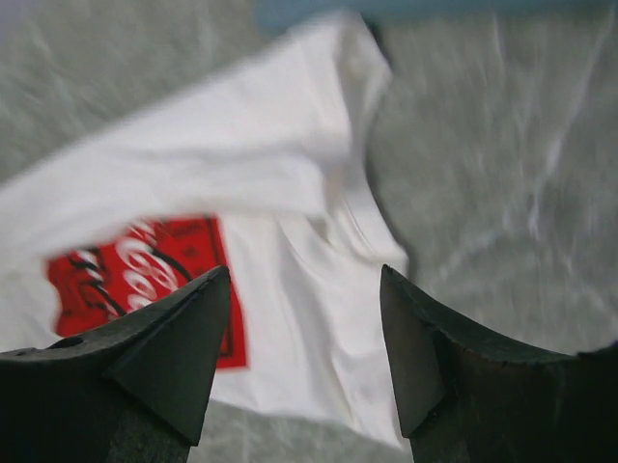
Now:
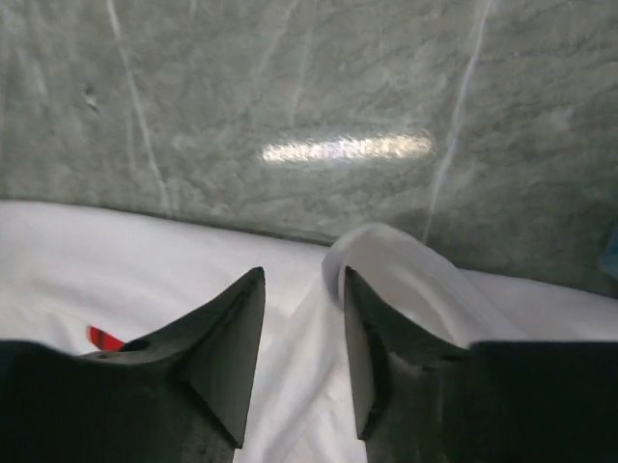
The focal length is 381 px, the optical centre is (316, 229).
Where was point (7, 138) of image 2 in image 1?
out of view
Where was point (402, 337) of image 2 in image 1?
on the gripper
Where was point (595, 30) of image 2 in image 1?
out of view
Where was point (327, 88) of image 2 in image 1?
[171, 47]
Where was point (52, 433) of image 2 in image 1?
on the gripper
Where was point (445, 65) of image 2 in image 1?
[212, 16]
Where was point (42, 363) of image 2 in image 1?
on the gripper
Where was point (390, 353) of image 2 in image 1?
on the gripper
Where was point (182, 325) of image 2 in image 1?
on the gripper
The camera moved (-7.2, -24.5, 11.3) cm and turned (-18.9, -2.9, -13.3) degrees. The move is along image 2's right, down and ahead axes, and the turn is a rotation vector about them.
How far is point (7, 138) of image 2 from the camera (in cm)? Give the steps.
Same point in image 1: out of view, so can't triangulate
Depth ≈ 32.8 cm
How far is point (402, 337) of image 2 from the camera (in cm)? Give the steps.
Same point in image 1: it moves with the camera, so can't triangulate
Depth ≈ 8.1 cm
